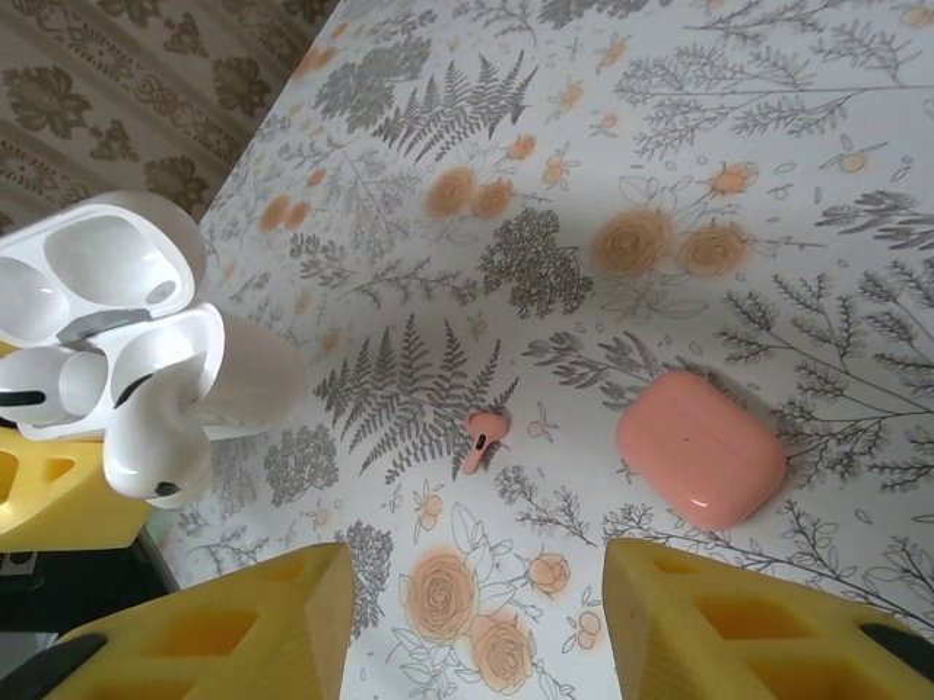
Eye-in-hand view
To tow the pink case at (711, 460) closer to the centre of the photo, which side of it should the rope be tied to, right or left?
Left.

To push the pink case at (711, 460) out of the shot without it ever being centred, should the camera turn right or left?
Left.

